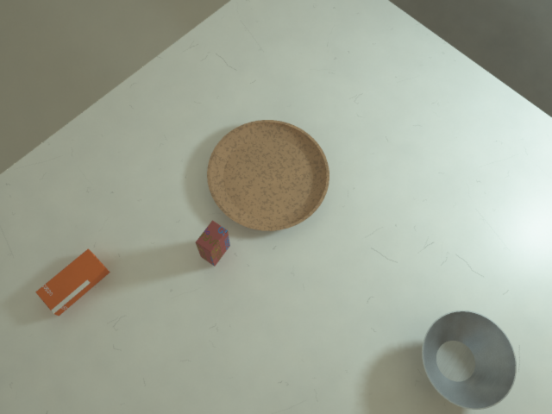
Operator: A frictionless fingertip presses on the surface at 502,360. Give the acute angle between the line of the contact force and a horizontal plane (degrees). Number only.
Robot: 34
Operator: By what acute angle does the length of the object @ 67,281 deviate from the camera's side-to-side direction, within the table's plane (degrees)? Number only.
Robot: 45
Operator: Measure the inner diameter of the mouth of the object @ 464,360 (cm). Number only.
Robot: 8.6
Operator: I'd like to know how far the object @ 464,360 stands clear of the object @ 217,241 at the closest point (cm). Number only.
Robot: 21.1
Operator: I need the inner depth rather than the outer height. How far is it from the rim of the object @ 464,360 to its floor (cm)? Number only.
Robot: 3.3
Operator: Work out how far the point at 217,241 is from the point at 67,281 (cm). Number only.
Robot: 15.8
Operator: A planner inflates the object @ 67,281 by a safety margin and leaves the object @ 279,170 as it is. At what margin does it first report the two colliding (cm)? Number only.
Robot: 13.0
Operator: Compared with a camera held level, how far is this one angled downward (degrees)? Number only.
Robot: 68
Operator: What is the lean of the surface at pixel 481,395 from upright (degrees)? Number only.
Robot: 36
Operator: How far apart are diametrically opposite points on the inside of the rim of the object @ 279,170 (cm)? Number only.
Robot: 12.9
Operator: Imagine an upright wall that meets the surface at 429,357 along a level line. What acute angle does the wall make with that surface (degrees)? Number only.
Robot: 37
